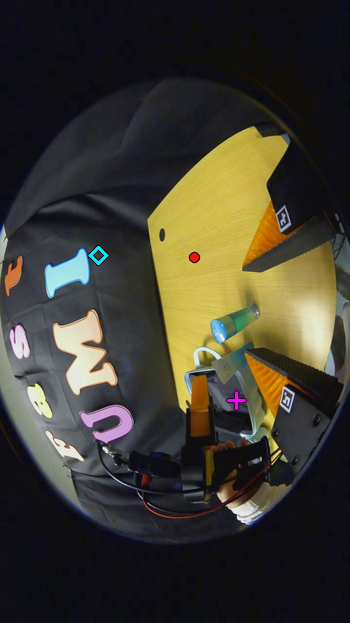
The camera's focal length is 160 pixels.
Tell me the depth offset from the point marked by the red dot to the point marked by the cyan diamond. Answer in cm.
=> about 12.9 cm
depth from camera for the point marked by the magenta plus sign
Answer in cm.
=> about 38.8 cm
